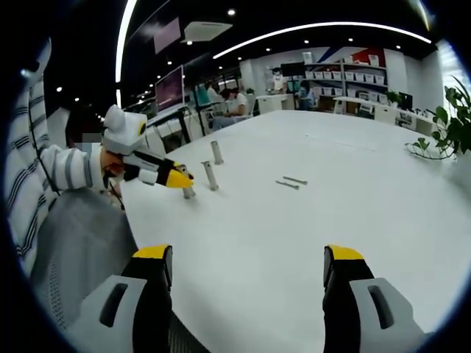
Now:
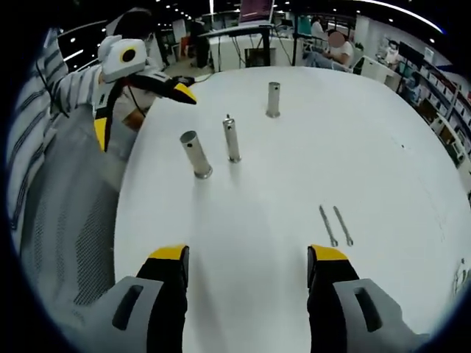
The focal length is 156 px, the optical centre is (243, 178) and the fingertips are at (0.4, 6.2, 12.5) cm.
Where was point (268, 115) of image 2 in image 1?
[217, 164]
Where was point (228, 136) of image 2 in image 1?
[208, 173]
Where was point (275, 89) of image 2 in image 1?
[216, 145]
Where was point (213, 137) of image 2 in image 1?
[197, 178]
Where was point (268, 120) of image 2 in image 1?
[218, 167]
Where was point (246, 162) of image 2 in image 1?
[222, 188]
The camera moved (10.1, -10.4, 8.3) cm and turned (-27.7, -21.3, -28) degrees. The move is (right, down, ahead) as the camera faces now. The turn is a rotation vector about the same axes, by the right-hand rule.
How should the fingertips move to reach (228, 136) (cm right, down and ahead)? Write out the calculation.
Same point in image 1: (208, 173)
Lens distortion: small
With the camera's turn undone = (208, 173) rotated by (27.7, 21.3, 28) degrees = (293, 88)
Parallax in x = 293 − 228 = 65 px
Pixels from centre = 293 − 243 = 50 px
Depth = (focal length × move right − pixels from centre × move ahead) ÷ parallax = (156 × 10.1 − 50 × 8.3) ÷ 65 = (1575.6 − 415) ÷ 65 = 1160.6 ÷ 65 = 17.9 cm
Right of the camera ≈ -1.7 cm
Down from the camera ≈ -5.0 cm
Offset = (right, down, depth) − fingertips = (-1.7, -5.0, 17.9) − (0.4, 6.2, 12.5) = (-2.1, -11.2, 5.4) cm
Would the fingertips close on that exact spot? no
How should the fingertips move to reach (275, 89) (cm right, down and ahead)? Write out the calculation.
Same point in image 1: (216, 145)
Lens distortion: too large to triangulate
Depth by eye ≈ 22.3 cm
Right of the camera ≈ 5.3 cm
Down from the camera ≈ -14.8 cm
Offset = (right, down, depth) − fingertips = (5.3, -14.8, 22.3) − (0.4, 6.2, 12.5) = (4.9, -21.0, 9.8) cm
Would the fingertips close on that exact spot? no
